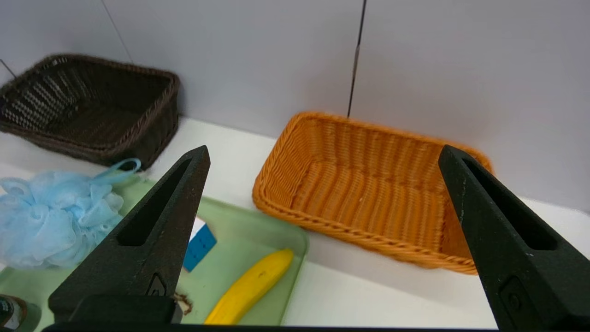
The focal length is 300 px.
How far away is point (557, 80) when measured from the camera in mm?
335

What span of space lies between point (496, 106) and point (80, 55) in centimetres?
70.6

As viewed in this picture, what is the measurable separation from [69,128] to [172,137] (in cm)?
21.8

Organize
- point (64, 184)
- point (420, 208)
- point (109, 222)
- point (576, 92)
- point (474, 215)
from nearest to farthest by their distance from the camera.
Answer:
1. point (474, 215)
2. point (576, 92)
3. point (64, 184)
4. point (109, 222)
5. point (420, 208)

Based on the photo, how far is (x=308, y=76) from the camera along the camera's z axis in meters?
0.442

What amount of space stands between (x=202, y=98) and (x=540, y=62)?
49.7 centimetres

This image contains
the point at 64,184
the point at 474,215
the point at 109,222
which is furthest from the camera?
the point at 109,222

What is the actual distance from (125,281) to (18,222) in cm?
39.8

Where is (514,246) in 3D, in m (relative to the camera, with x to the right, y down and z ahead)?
(0.058, 0.020, 0.079)

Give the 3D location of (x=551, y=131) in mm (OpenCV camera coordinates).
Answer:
(327, -50, 382)

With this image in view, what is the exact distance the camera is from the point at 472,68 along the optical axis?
35.5cm

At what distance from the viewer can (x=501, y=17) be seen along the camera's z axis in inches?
12.13

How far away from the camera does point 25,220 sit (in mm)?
345

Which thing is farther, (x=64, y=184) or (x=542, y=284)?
(x=64, y=184)

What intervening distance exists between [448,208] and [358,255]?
0.157 m

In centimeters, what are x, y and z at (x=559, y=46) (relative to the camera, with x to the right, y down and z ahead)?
(27.4, -12.9, 31.1)

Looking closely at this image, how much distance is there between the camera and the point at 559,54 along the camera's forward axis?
31.6 cm

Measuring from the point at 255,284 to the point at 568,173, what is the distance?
1.495 feet

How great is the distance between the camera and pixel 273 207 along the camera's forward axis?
36.8cm

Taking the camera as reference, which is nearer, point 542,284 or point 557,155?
point 542,284

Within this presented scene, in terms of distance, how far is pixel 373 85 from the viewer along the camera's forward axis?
416 mm

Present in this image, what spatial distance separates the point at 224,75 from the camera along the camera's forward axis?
495mm
